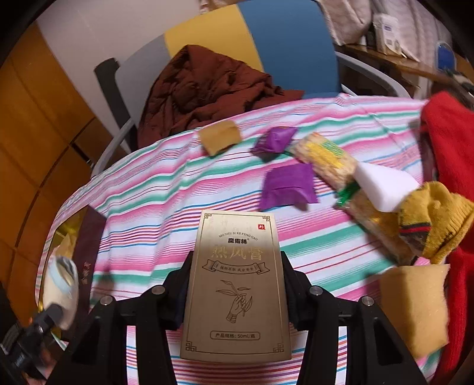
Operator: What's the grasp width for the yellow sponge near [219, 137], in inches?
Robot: About 2.4 in.
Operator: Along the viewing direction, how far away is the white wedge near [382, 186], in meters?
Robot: About 0.123 m.
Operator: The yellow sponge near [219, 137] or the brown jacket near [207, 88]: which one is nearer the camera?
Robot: The yellow sponge.
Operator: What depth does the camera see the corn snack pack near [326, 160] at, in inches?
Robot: About 7.5 in.
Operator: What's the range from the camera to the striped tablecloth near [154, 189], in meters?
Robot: About 0.295 m.
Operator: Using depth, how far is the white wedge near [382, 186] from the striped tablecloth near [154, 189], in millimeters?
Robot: About 323 mm.
